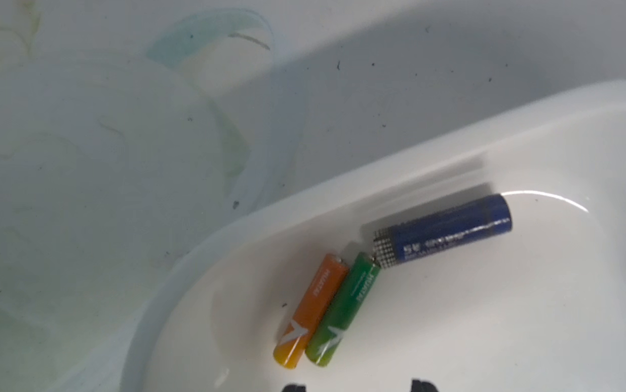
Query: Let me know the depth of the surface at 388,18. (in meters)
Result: 0.126 m.
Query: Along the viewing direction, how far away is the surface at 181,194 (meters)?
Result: 0.152 m.
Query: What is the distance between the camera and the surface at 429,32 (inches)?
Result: 4.8 in.
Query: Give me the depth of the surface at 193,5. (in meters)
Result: 0.148 m.
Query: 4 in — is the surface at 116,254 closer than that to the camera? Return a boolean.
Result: False
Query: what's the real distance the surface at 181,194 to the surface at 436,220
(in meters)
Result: 0.104 m.
